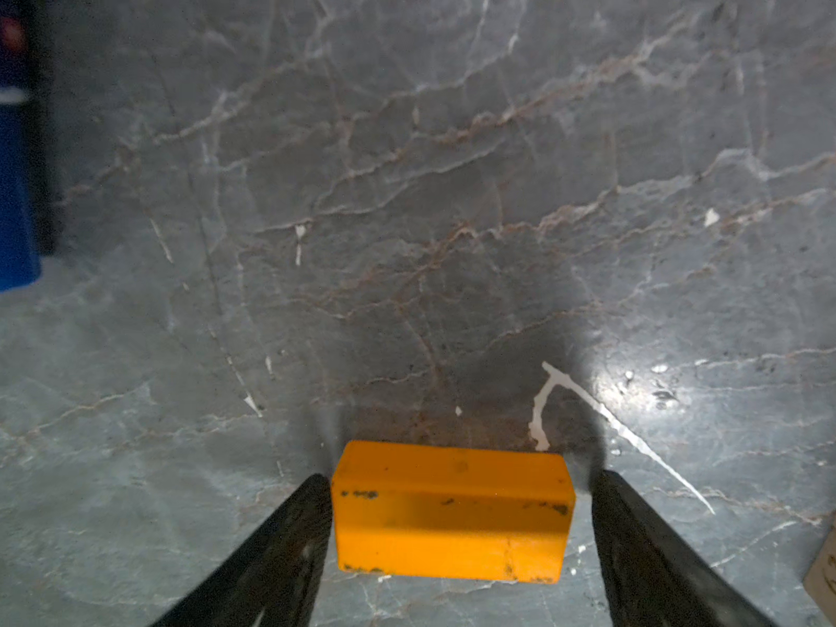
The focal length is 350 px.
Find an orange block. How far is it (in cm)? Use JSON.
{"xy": [437, 512], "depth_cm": 8.3}
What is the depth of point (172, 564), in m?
0.112
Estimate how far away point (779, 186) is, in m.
0.072
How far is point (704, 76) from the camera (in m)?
0.066
